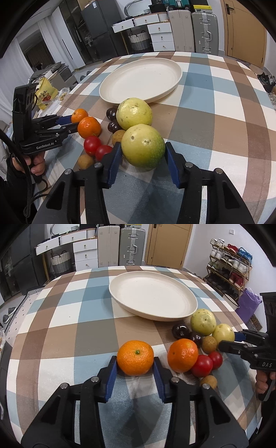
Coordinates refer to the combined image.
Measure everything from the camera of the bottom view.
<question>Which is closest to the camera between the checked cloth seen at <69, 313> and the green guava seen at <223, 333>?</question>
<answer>green guava</answer>
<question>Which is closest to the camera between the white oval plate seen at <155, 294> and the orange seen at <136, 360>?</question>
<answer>orange</answer>
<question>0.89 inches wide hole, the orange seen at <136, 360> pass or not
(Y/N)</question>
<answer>N</answer>
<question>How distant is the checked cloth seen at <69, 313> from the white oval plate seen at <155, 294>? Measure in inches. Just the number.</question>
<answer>7.6</answer>
